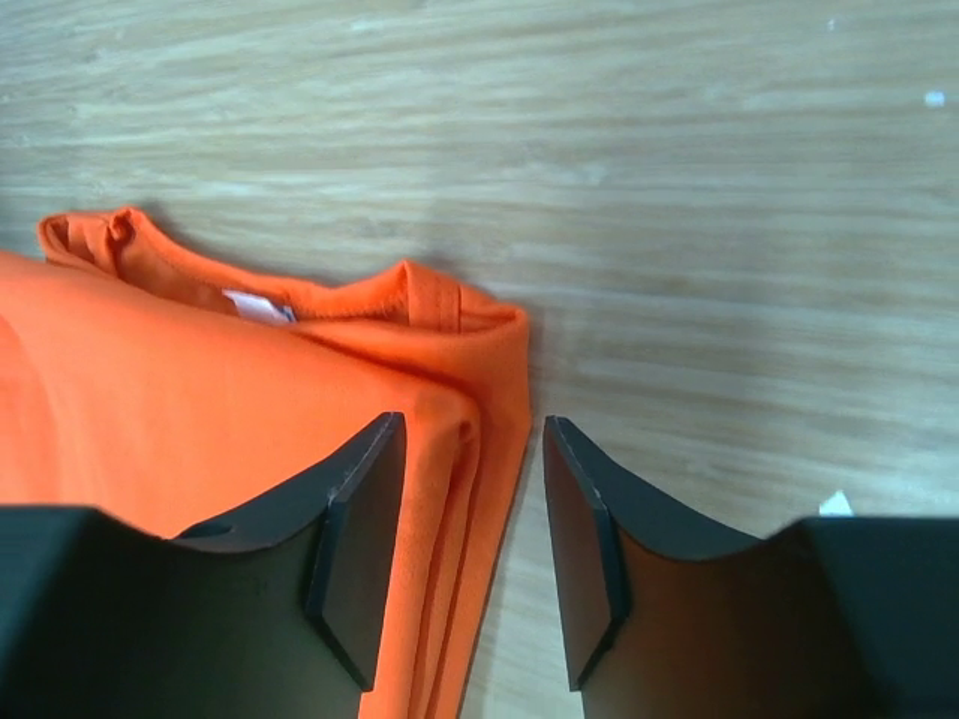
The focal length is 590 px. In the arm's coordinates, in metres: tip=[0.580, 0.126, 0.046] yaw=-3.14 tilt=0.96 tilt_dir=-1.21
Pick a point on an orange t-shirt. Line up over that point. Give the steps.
Orange t-shirt: pixel (158, 408)
Going straight down, the gripper lands at: (475, 428)
Gap right in the picture ≈ -0.123 m
Gap up in the picture ≈ 0.000 m
Picture right, in the arm's axes = (cos(yaw), sin(yaw)) = (cos(-3.14), sin(-3.14)) = (-1.000, -0.002)
Picture up, in the arm's axes = (-sin(yaw), cos(yaw)) = (0.002, -1.000)
Move = gap right × picture right + gap up × picture up = -0.123 × (-1.000, -0.002) + 0.000 × (0.002, -1.000) = (0.123, 0.000) m
Target = tip + move = (0.580, 0.126) + (0.123, 0.000) = (0.703, 0.126) m
Distance to move = √(0.123² + 0.000²) = 0.123 m
Lined up to begin with (within 0.02 m)? 0.123 ≥ 0.02, so no
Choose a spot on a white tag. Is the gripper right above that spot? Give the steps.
White tag: pixel (250, 306)
Going straight down, the gripper lands at: (475, 428)
Gap right in the picture ≈ -0.086 m
Gap up in the picture ≈ 0.035 m
Picture right, in the arm's axes = (cos(yaw), sin(yaw)) = (cos(-3.14), sin(-3.14)) = (-1.000, -0.002)
Picture up, in the arm's axes = (-sin(yaw), cos(yaw)) = (0.002, -1.000)
Move = gap right × picture right + gap up × picture up = -0.086 × (-1.000, -0.002) + 0.035 × (0.002, -1.000) = (0.086, -0.035) m
Target = tip + move = (0.580, 0.126) + (0.086, -0.035) = (0.666, 0.091) m
Distance to move = √(0.086² + (-0.035)²) = 0.093 m
Lined up (within 0.02 m)? 0.093 ≥ 0.02, so no
